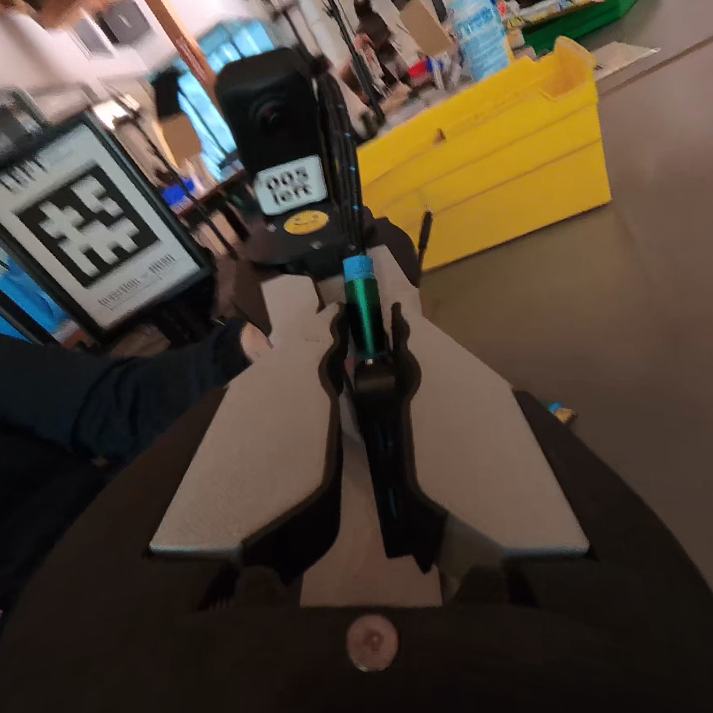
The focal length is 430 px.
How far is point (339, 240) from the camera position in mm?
223

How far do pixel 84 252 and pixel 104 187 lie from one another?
112 mm

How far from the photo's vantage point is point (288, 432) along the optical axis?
8.4cm

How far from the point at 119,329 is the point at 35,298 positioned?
50.43 inches

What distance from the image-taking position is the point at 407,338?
4.50 inches

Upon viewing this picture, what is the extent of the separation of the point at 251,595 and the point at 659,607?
0.054 meters

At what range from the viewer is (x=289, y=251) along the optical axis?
0.226 metres

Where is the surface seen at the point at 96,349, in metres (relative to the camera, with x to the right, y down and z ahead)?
(-0.815, -0.024, 1.380)

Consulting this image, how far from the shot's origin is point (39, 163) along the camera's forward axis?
2.192 ft

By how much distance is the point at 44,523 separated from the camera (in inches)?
15.21

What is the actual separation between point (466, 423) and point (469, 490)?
17mm

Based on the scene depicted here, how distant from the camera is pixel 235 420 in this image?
3.44 inches

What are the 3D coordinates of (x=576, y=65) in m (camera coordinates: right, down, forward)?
(0.177, -0.235, 0.337)

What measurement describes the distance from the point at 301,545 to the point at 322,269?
17.7 cm

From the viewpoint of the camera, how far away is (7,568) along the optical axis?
1.162ft

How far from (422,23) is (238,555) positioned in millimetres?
2040

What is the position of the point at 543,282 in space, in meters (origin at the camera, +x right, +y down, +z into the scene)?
(0.134, -0.053, 0.303)

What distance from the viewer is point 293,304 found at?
0.197 metres
